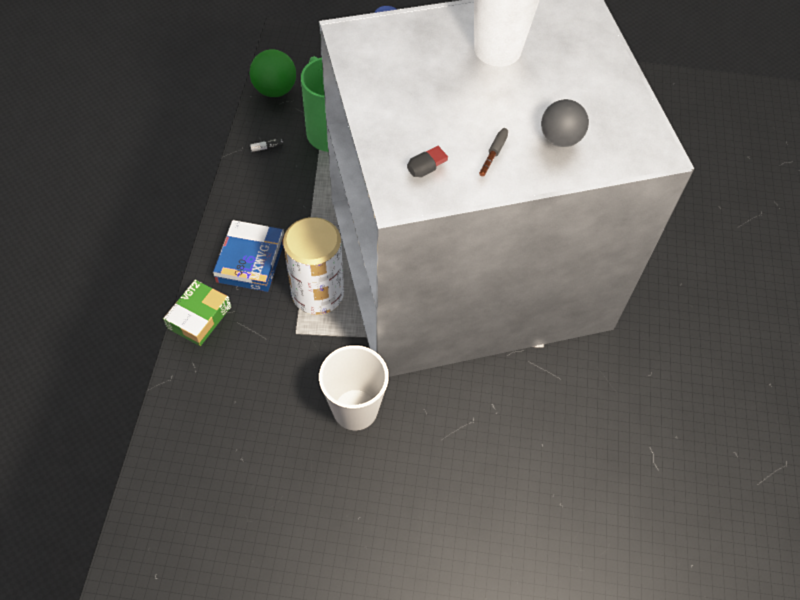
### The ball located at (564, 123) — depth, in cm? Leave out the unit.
77.8

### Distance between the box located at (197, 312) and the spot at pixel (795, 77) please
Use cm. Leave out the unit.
188.9

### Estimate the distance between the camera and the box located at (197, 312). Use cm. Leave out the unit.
103.5

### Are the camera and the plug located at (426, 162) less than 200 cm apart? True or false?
True

